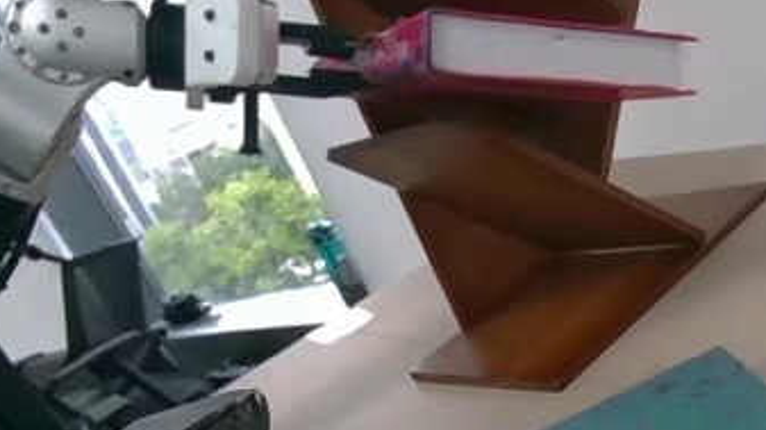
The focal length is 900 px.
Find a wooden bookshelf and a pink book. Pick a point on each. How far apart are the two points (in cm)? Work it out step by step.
Wooden bookshelf: pixel (546, 253), depth ≈ 77.3 cm
Pink book: pixel (442, 48), depth ≈ 45.5 cm
Offset in the image plane ≈ 10.6 cm
Depth offset = 77.3 − 45.5 = 31.8 cm
Total distance = √(offset in the image plane² + depth offset²) = √(10.6² + 31.8²) = 33.5 cm
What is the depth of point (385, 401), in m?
0.691
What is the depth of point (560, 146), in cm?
63.5
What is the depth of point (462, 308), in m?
0.734
